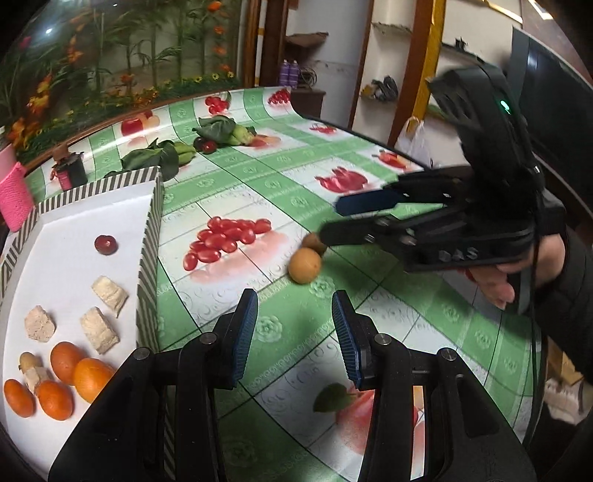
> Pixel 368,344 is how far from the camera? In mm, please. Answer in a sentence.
Measured from the camera, pixel 368,344 is 73mm away.
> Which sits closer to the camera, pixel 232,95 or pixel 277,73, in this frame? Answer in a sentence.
Pixel 232,95 and pixel 277,73 differ in depth, and the closer of them is pixel 232,95.
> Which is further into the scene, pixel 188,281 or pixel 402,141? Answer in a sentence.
As for pixel 188,281 and pixel 402,141, the farther away is pixel 402,141.
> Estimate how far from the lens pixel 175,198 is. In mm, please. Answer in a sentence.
Along the camera's viewing axis, pixel 175,198 is 248mm out.
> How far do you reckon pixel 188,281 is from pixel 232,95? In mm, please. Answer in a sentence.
The Euclidean distance from pixel 188,281 to pixel 232,95 measures 502mm.
